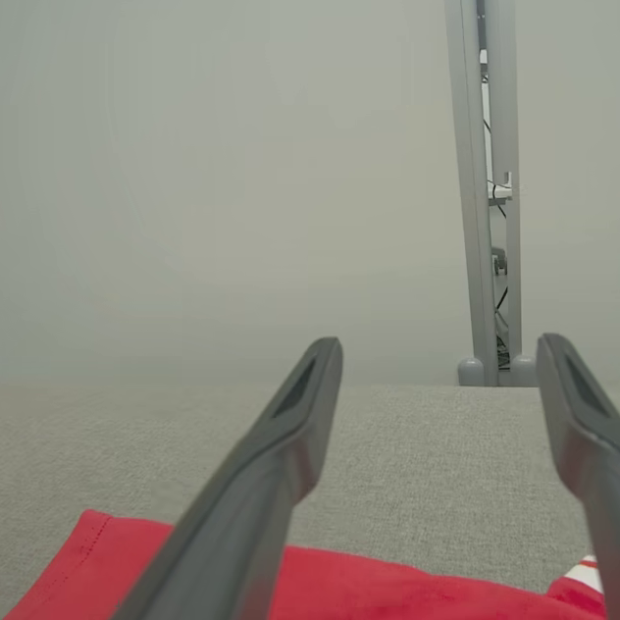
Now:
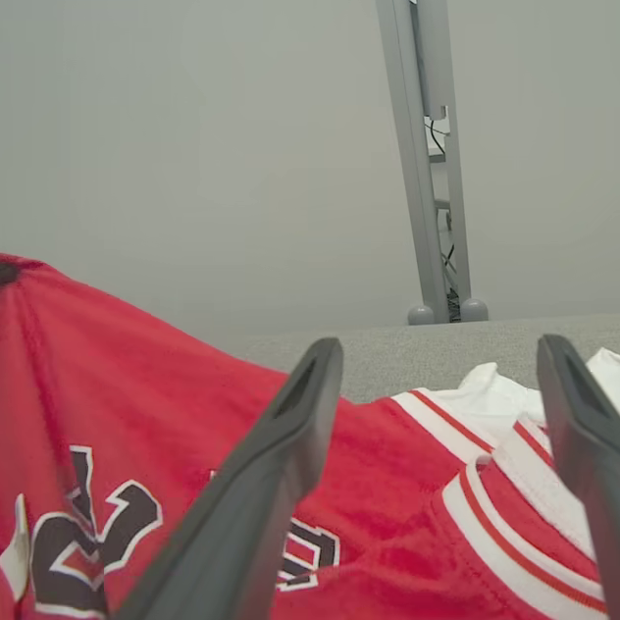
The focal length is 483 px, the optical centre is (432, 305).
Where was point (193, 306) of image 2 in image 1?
[254, 342]
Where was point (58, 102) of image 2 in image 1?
[151, 151]
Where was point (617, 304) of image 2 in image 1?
out of view
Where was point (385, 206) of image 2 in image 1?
[442, 259]
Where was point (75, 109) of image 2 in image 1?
[165, 158]
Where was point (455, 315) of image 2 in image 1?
[504, 369]
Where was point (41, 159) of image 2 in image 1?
[131, 201]
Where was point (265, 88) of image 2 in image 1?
[338, 147]
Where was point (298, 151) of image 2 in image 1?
[365, 205]
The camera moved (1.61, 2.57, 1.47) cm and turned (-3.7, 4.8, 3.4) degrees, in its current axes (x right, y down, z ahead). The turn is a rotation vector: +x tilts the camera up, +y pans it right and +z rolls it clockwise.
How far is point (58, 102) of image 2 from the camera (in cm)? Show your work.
Match in image 1: (151, 151)
Lens distortion: too large to triangulate
Depth ~ 58.0 cm
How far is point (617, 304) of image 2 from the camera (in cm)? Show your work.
Match in image 1: out of view, so can't triangulate
Depth ~ 67.4 cm
